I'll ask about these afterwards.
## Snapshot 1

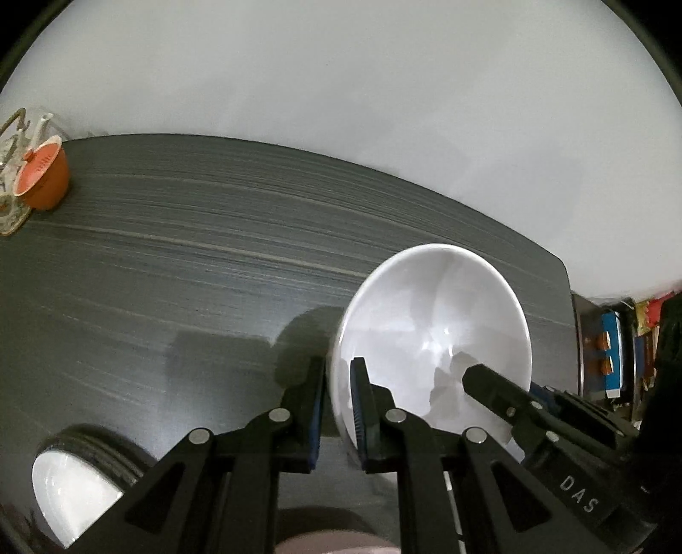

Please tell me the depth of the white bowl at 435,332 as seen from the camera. around 14.7cm
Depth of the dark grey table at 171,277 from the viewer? around 19.5cm
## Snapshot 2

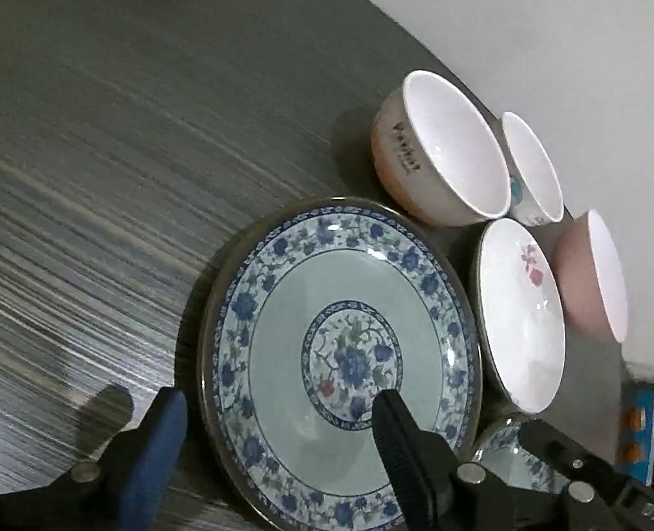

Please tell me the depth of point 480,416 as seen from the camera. around 28.7cm
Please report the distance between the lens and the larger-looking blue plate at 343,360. around 22.3cm
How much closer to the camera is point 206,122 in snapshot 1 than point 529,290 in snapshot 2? 14.1cm
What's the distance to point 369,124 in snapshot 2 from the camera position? around 33.5cm
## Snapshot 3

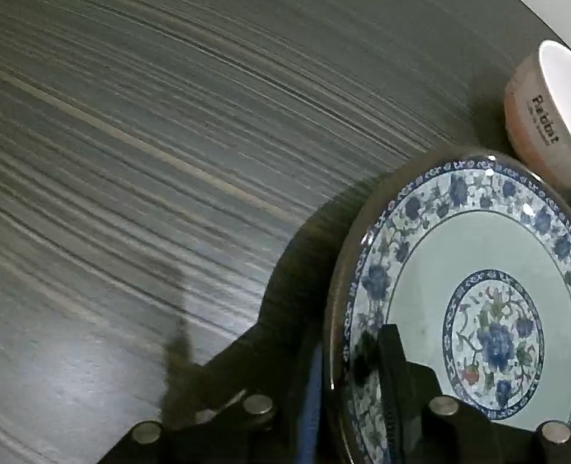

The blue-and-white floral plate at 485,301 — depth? around 17.4cm
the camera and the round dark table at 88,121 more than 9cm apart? yes
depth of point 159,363 around 14.4cm
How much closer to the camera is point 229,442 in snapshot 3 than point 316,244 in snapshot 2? 15.7cm
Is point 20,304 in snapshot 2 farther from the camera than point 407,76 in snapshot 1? no
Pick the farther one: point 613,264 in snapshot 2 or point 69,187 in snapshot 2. point 613,264 in snapshot 2
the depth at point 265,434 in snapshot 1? around 6.7cm
